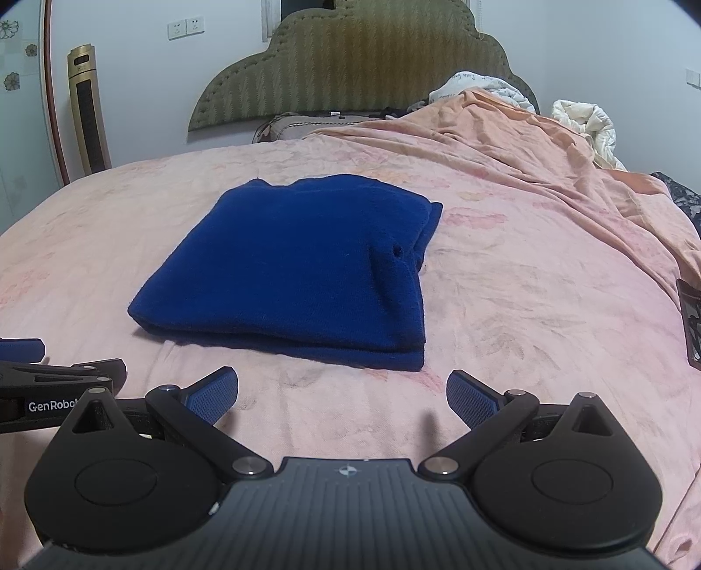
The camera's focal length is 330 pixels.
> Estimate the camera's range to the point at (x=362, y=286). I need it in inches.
Close to 9.0 in.
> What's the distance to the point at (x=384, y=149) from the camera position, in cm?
About 60.1 cm from the camera.
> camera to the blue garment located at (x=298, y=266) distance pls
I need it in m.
It's 0.243 m away.
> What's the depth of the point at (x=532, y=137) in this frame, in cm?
The depth is 59.3 cm.
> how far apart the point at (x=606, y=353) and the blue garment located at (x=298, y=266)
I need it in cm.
Just about 25.3 cm.
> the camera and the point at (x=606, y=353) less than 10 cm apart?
no
